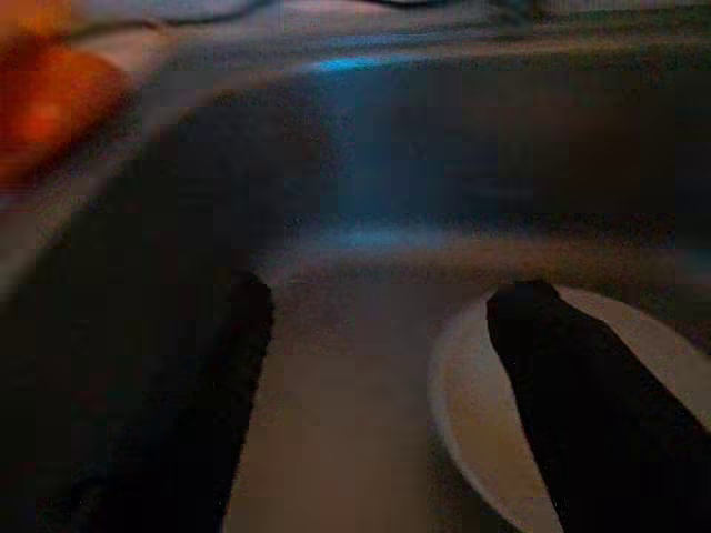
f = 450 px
The spot at x=152, y=68 is how far from the camera in centimetres?
34.5
Camera distance of the spot at x=610, y=311 in centimetres?
31.7
Where along the depth axis is the spot at x=433, y=79, counting from the camera in centimetres?
30.5
I'd like the distance from the camera to the spot at x=33, y=188. Report lengths in centimetres.
24.3
Distance of the spot at x=507, y=313 from the lens in centimetres?
9.6
So how far away from us is the spot at x=639, y=440 in this picture in centimetres?
6.0
From the camera, how far is the spot at x=432, y=210 in centimetres?
37.4
Distance from the spot at x=33, y=188 to the spot at x=152, y=68 in centimetres?
15.1
